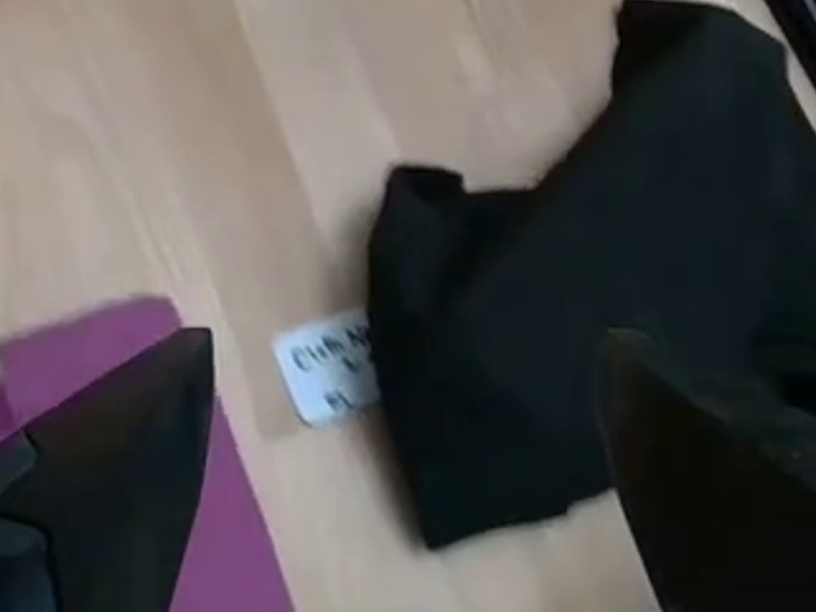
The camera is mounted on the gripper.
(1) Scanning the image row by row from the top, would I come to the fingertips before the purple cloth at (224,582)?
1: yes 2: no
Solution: 1: yes
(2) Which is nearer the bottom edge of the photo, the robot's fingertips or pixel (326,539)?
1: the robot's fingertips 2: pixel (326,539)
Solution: 2: pixel (326,539)
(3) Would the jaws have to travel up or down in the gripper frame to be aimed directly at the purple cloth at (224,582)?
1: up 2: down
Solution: 2: down
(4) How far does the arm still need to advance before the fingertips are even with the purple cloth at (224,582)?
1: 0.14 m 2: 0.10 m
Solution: 2: 0.10 m
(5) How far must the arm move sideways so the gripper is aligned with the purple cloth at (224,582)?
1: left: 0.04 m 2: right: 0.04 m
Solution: 1: left: 0.04 m
